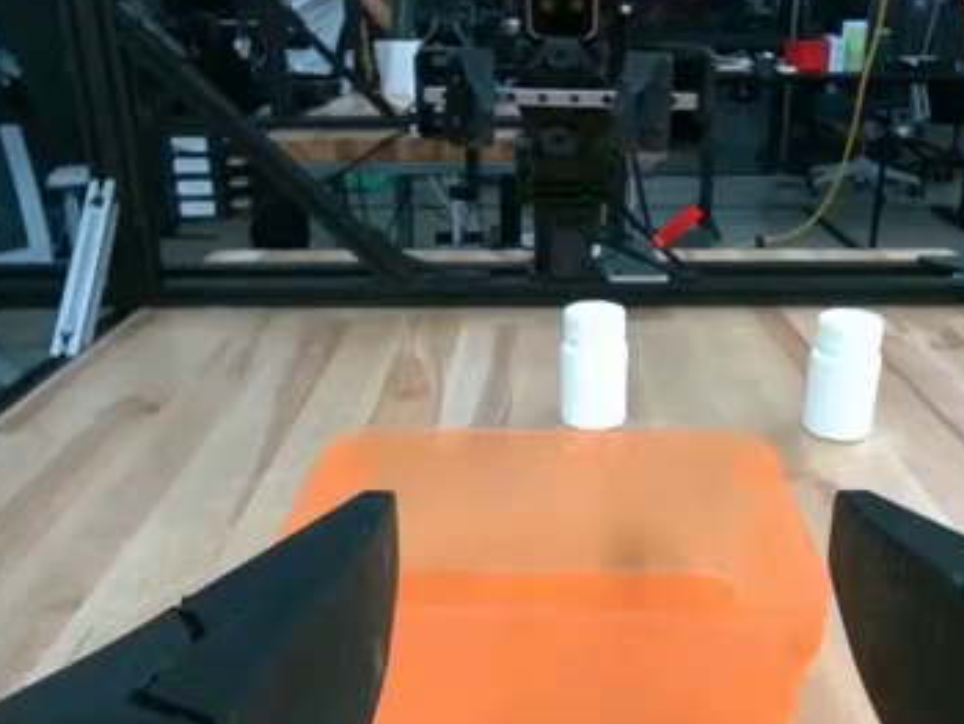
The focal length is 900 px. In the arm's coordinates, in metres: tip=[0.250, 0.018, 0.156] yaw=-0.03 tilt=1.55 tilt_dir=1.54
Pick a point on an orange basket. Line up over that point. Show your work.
Orange basket: pixel (615, 587)
Spot straight below the gripper: below the image
Gap right in the image: about 0.010 m
Gap up in the image: about 0.238 m
Image right, in the arm's axes = (cos(yaw), sin(yaw)) = (cos(-0.03), sin(-0.03)) = (1.000, -0.030)
Image up, in the arm's axes = (-sin(yaw), cos(yaw)) = (0.030, 1.000)
Move = gap right * image right + gap up * image up = 0.010 * (1.000, -0.030) + 0.238 * (0.030, 1.000) = (0.017, 0.238) m
Target = tip + move = (0.250, 0.018) + (0.017, 0.238) = (0.267, 0.256) m
Distance to move = sqrt(0.017^2 + 0.238^2) = 0.239 m
Lined up already (within 0.02 m)? 0.239 >= 0.02, so no
